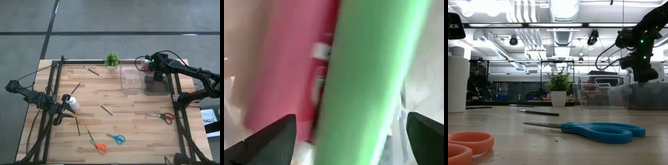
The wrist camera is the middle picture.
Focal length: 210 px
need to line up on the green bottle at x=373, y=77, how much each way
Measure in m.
0.011 m right, then 0.018 m up.
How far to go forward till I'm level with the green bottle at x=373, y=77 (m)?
0.023 m.
